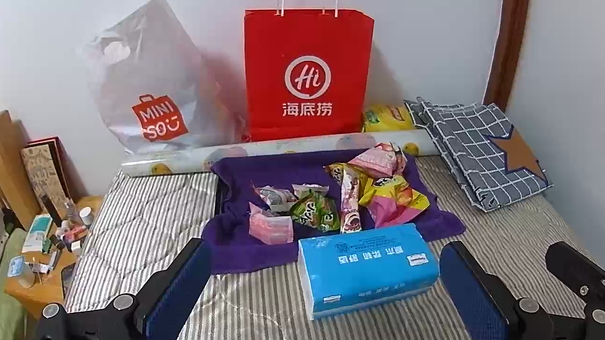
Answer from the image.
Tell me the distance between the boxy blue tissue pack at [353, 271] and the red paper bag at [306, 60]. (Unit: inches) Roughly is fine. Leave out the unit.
14
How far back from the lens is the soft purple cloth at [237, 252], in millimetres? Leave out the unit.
338
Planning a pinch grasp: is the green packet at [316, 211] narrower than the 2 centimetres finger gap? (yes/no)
No
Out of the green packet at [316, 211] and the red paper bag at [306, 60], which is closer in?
green packet
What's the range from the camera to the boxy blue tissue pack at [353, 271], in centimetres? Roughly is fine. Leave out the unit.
30
